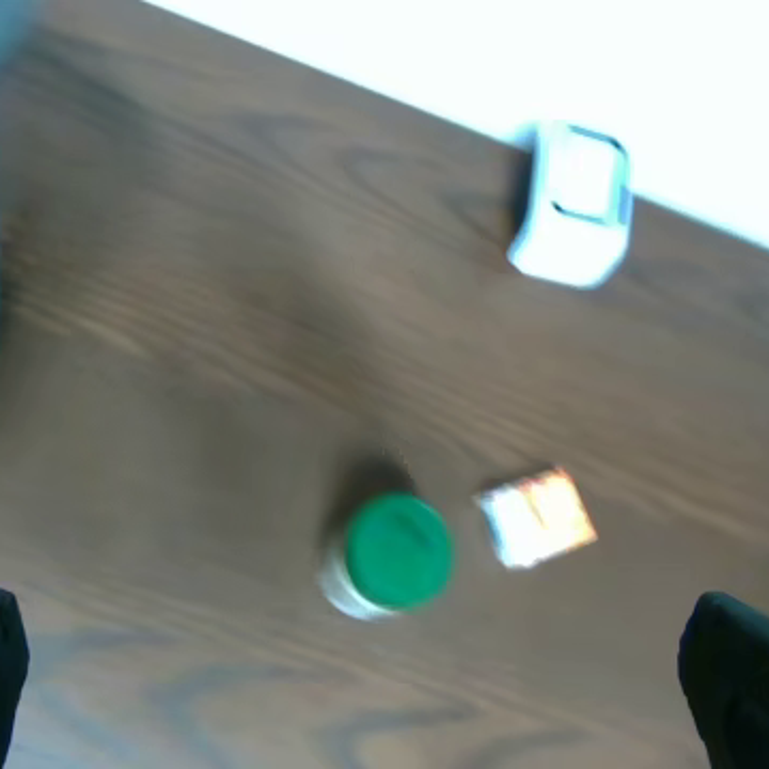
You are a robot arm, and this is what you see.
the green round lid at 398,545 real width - 7 centimeters.
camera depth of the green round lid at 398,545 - 42 centimeters.
